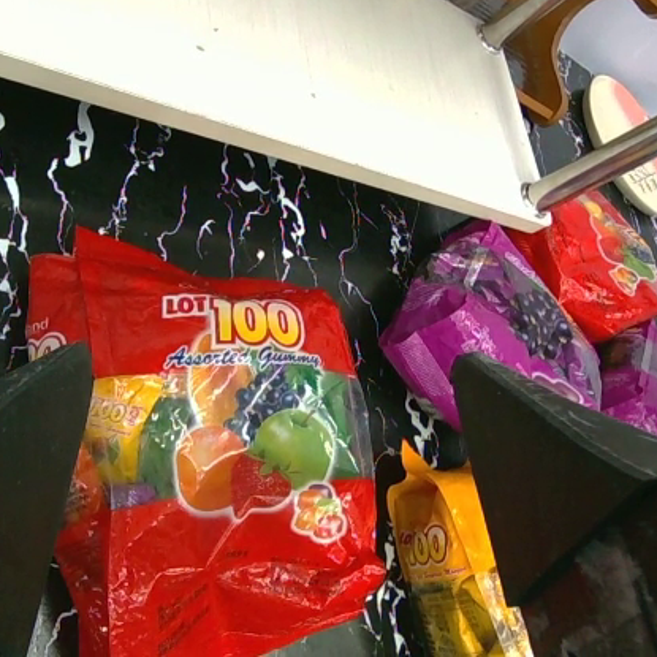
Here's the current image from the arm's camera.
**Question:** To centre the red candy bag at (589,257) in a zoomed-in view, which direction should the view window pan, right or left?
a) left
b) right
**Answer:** b) right

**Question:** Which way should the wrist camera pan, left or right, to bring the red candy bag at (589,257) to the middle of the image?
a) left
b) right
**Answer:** b) right

